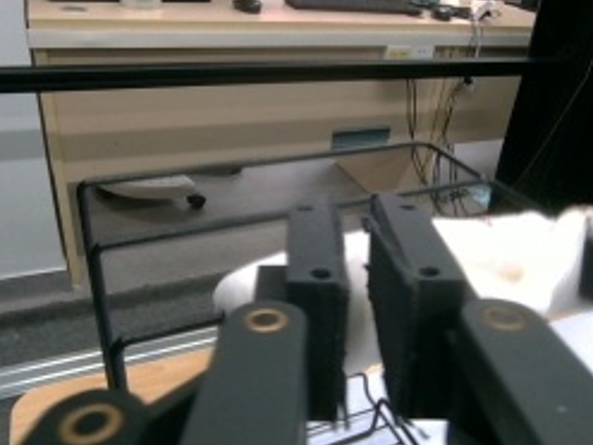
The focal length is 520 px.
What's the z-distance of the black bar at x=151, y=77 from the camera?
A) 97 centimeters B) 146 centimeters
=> A
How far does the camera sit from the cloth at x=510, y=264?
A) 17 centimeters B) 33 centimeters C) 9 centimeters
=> A
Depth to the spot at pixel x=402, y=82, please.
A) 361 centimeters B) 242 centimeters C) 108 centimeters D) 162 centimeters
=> D
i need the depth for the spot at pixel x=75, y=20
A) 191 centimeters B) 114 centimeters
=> B
